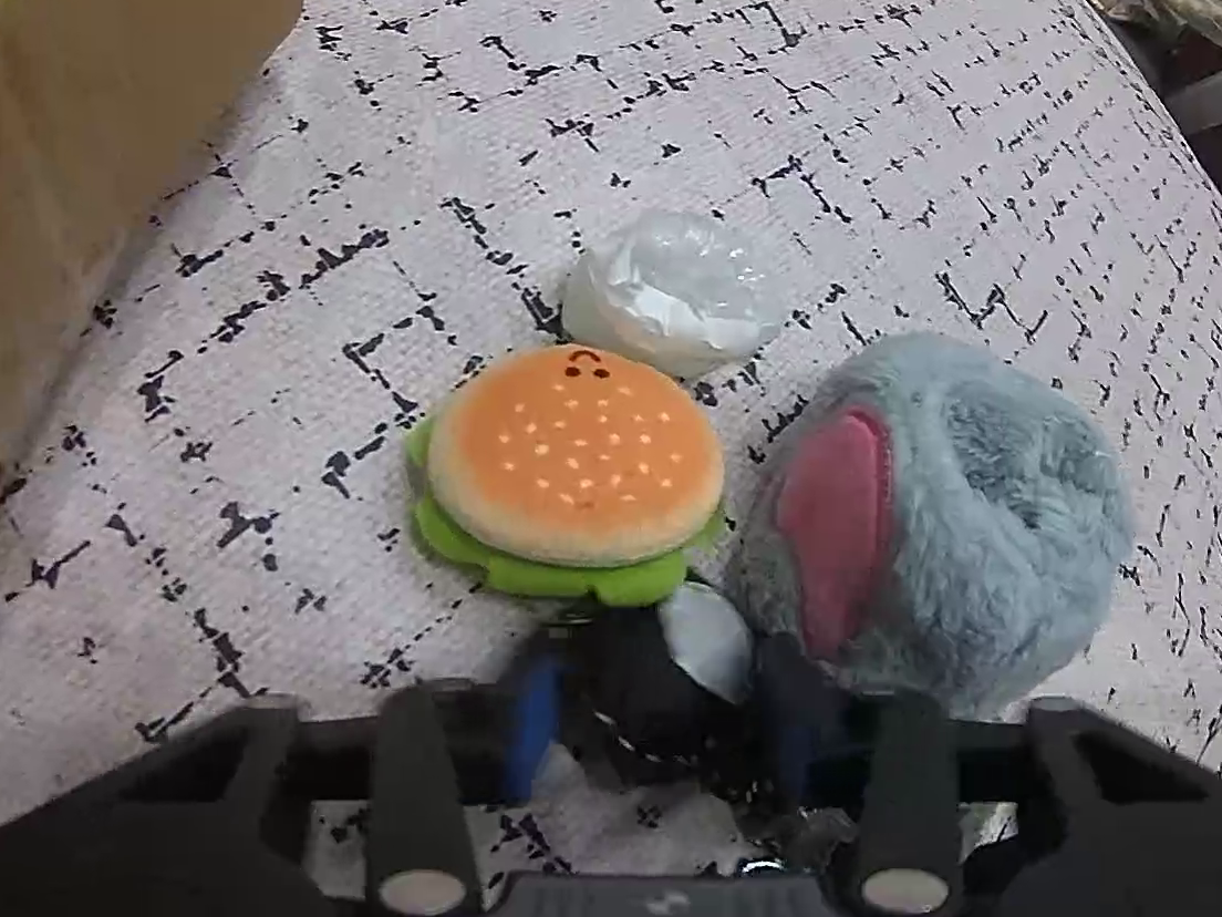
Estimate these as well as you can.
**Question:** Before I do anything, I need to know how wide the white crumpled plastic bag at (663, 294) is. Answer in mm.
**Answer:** Around 45 millimetres across.

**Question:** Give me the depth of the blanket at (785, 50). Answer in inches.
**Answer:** Maybe 10 inches.

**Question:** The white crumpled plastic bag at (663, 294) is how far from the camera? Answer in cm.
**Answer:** Somewhere near 16 centimetres.

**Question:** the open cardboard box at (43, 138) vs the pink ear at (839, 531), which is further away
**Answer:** Probably the pink ear.

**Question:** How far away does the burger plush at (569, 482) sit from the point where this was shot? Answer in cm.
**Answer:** About 15 centimetres.

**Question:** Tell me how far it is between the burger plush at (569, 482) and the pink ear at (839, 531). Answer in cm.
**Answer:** 5 centimetres

